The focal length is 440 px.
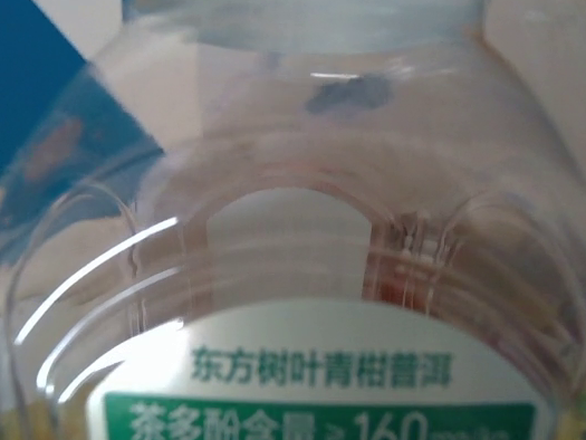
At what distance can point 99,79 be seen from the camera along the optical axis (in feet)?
1.01

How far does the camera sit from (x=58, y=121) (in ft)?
1.09

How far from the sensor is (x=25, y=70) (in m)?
0.30

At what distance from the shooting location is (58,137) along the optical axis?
0.34 m

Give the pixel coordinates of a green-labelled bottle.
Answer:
[309,338]

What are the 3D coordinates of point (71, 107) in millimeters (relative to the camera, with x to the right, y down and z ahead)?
(-166, -84, 324)

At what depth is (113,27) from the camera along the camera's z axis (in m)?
0.28

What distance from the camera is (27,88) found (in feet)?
1.03

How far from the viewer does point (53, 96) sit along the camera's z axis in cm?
32.2

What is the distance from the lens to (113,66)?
11.81 inches
